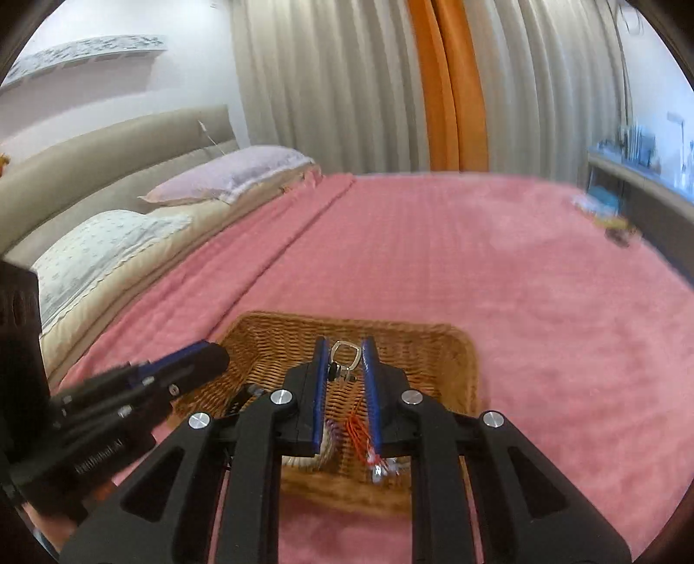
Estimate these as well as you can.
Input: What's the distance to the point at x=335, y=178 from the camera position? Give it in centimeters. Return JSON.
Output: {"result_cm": 117.7}
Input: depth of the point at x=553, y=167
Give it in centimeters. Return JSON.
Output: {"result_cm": 134.8}
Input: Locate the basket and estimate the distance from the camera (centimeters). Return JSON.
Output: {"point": [433, 347], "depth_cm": 26.5}
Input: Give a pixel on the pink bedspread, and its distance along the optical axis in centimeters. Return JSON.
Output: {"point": [477, 260], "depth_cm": 47.1}
